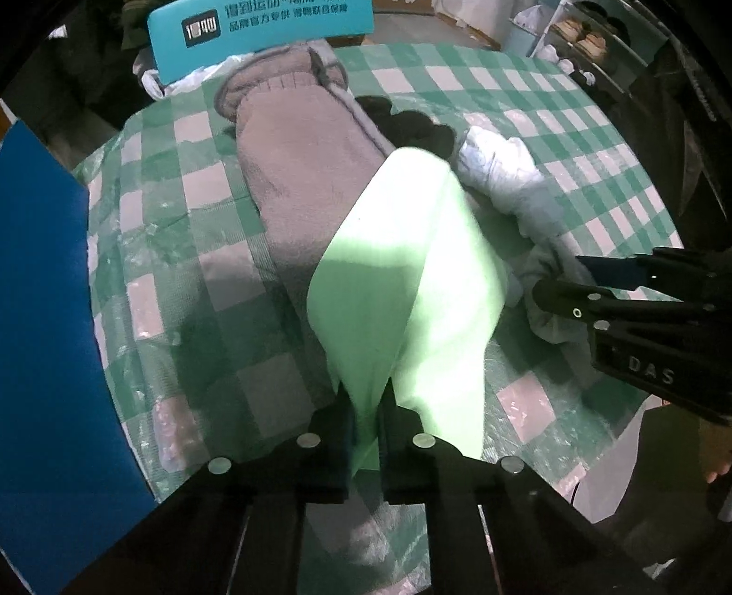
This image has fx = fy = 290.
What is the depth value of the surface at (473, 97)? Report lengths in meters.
approx. 0.224 meters
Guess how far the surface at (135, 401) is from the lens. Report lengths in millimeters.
approx. 109 millimeters
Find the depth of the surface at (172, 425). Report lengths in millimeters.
approx. 107 millimeters
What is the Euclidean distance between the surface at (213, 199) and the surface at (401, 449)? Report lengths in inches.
approx. 6.6 inches
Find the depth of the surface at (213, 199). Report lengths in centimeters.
approx. 15.4 centimeters
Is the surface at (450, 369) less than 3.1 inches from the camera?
no
